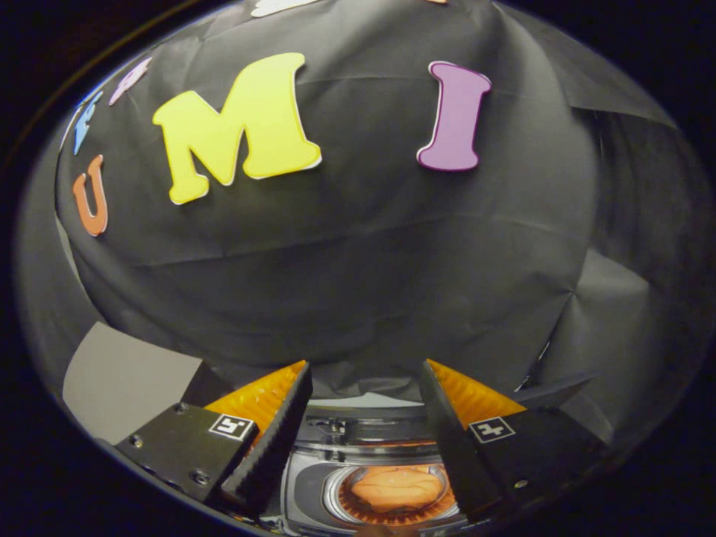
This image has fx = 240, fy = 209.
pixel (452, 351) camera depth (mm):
618
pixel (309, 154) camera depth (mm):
375
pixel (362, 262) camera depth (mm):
534
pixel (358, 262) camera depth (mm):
533
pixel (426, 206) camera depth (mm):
466
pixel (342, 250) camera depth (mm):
513
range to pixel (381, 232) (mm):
494
